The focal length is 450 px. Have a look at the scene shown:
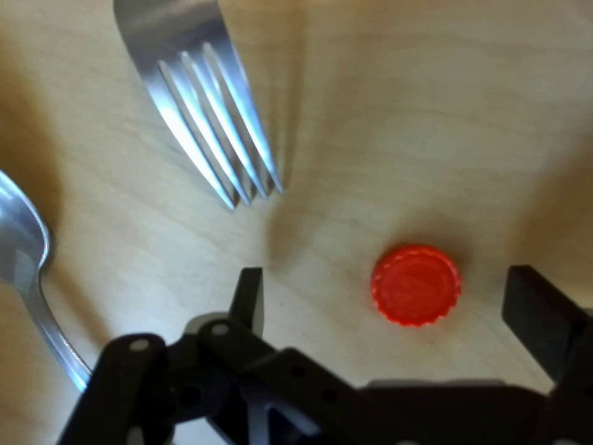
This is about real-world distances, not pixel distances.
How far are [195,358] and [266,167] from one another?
67 millimetres

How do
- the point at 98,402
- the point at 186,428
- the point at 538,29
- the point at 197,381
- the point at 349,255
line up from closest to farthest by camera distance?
the point at 98,402 → the point at 197,381 → the point at 538,29 → the point at 349,255 → the point at 186,428

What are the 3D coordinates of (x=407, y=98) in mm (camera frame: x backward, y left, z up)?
(-146, -36, 40)

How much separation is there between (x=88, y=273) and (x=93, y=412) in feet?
0.313

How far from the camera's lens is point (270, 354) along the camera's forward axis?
99 millimetres

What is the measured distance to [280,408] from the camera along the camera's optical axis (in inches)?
3.36

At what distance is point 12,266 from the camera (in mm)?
165

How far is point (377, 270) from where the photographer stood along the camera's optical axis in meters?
0.164

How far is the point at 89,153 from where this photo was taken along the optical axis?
0.511ft

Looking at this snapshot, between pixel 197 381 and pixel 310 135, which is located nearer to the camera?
pixel 197 381

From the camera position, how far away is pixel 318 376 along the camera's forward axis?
0.090 m

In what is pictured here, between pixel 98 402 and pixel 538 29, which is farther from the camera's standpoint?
pixel 538 29

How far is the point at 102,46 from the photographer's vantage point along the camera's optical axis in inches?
5.64

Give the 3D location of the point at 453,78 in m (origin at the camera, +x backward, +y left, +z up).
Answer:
(-0.143, -0.049, 0.046)

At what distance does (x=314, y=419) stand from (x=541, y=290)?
92 millimetres

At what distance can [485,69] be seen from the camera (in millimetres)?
142

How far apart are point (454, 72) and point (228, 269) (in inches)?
4.04

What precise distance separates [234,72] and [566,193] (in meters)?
0.117

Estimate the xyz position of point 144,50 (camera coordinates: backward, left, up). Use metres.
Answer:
(-0.125, 0.042, 0.047)

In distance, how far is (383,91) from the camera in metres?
0.145

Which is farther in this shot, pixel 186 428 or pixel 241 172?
pixel 186 428

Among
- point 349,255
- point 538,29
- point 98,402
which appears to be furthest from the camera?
point 349,255

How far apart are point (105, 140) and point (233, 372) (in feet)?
0.316
